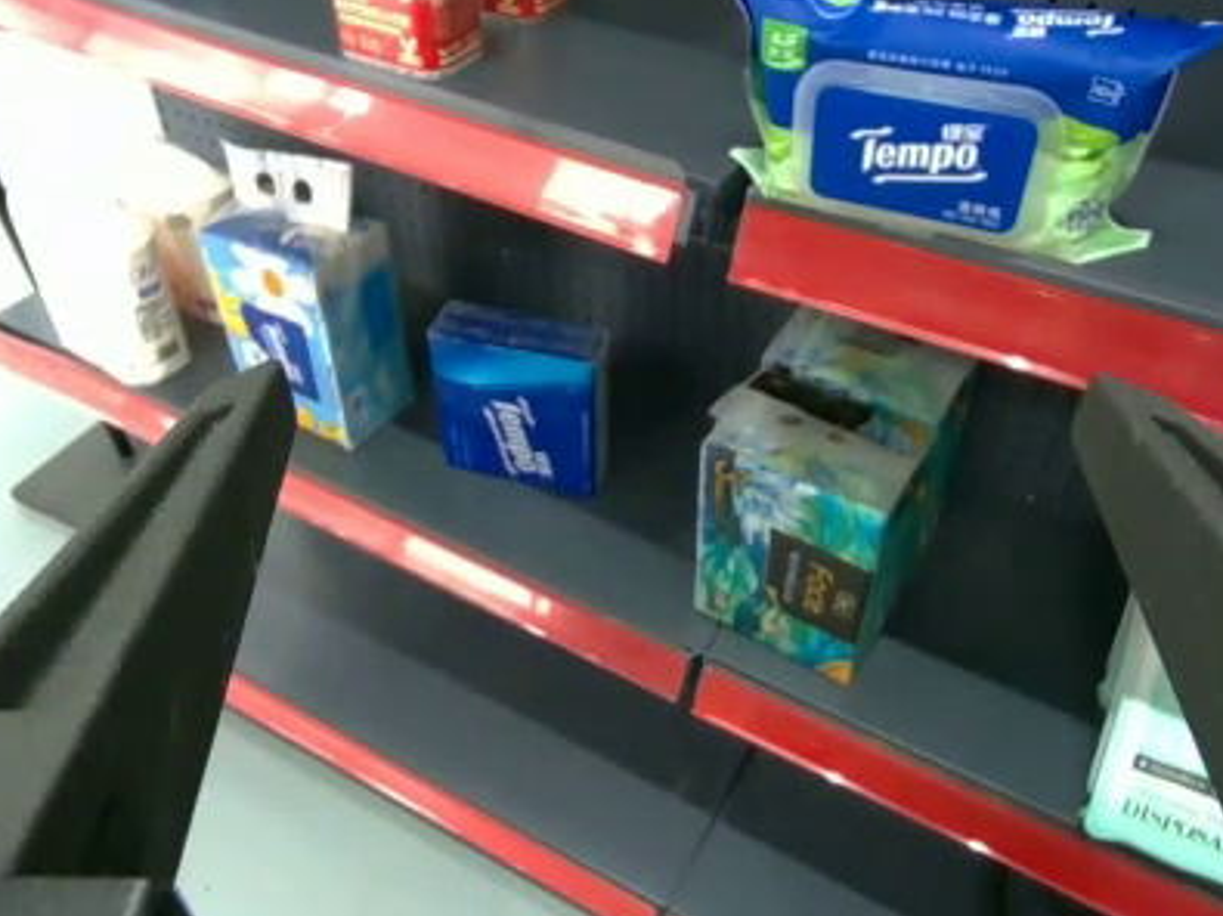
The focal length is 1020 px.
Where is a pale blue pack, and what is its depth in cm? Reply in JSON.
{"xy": [301, 283], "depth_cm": 85.6}
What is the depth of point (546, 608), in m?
0.839
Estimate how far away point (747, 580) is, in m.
0.739
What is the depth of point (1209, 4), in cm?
60.2
